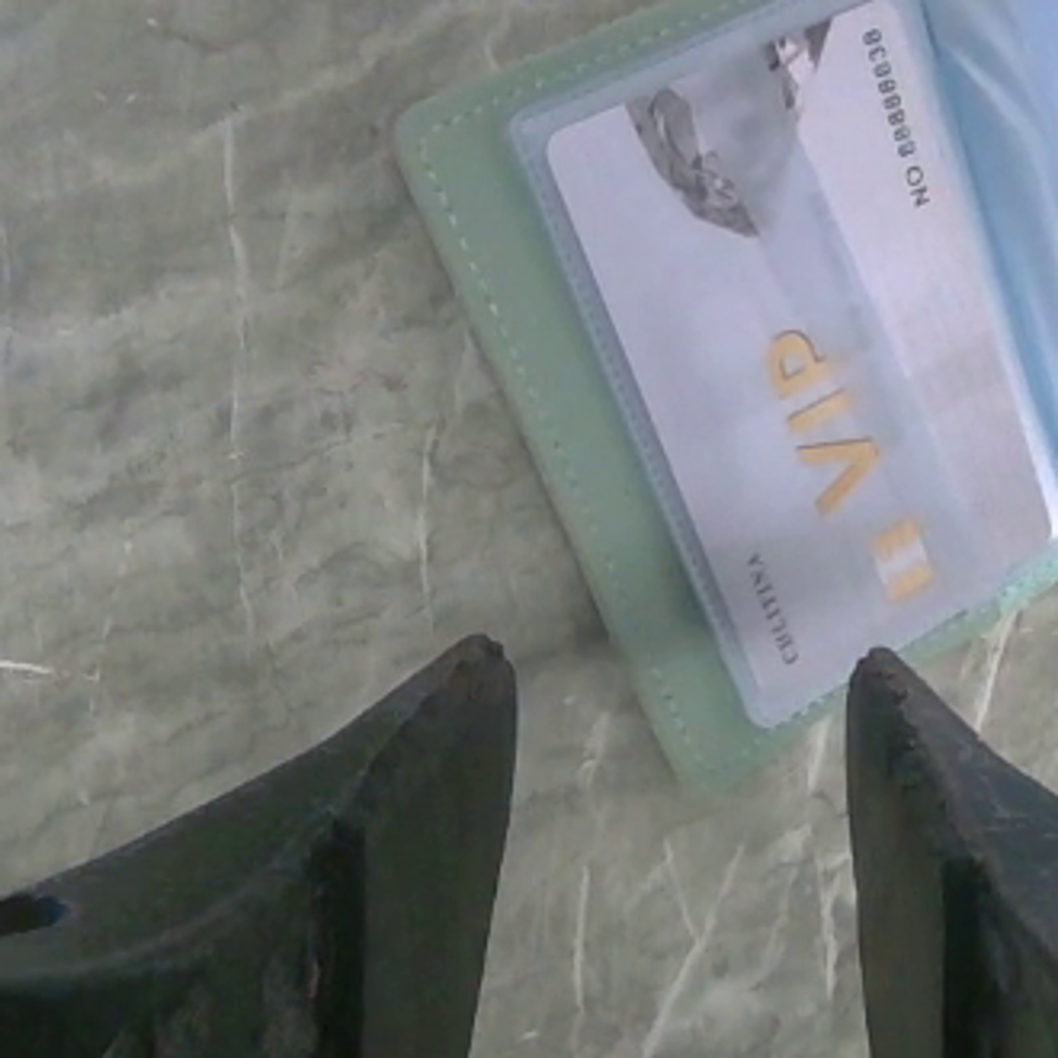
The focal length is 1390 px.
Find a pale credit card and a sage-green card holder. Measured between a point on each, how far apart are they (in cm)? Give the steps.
Pale credit card: pixel (761, 187), depth ≈ 18.6 cm
Sage-green card holder: pixel (931, 235), depth ≈ 19.9 cm
Offset across the image ≈ 2.5 cm
Depth offset = 19.9 − 18.6 = 1.3 cm
Distance = √(offset across the image² + depth offset²) = √(2.5² + 1.3²) = 2.8 cm
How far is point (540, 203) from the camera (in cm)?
17.6
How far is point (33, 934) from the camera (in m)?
0.072
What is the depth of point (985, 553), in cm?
21.3
